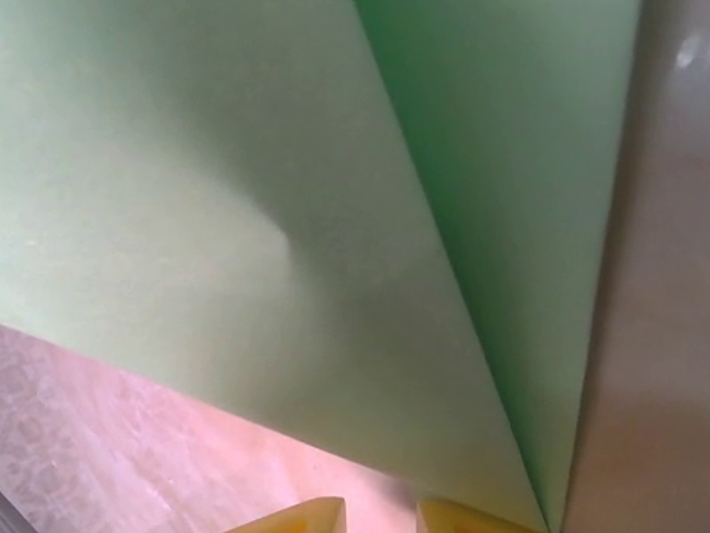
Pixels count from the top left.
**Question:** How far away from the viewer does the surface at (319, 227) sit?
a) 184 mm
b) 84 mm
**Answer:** b

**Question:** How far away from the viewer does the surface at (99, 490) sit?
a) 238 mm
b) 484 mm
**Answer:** a

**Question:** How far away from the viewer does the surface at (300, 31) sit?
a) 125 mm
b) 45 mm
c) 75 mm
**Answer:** c

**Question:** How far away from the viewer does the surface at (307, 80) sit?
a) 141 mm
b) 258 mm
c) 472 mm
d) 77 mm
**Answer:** d

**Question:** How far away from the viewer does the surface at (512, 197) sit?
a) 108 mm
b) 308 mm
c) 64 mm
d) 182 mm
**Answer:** c

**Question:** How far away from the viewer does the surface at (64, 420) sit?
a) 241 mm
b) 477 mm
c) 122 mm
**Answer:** a

